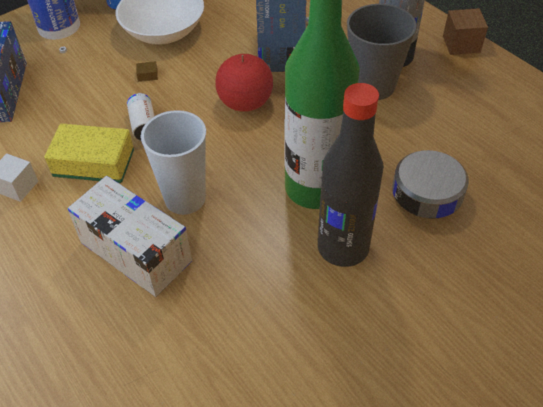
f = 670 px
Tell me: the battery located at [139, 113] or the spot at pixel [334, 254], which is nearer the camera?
Looks like the spot at pixel [334, 254].
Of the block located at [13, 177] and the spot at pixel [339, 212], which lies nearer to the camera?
Going with the spot at pixel [339, 212].
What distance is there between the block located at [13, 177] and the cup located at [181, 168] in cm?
The distance is about 22.7 cm.
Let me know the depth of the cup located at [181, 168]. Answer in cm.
I'd estimate 73.1 cm.
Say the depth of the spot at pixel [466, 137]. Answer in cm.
88.1 cm from the camera.
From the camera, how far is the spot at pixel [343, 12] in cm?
About 105.8 cm from the camera.
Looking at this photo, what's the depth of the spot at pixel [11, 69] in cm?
The camera is 92.5 cm from the spot at pixel [11, 69].
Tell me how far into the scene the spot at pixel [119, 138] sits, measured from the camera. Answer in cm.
Its depth is about 83.7 cm.
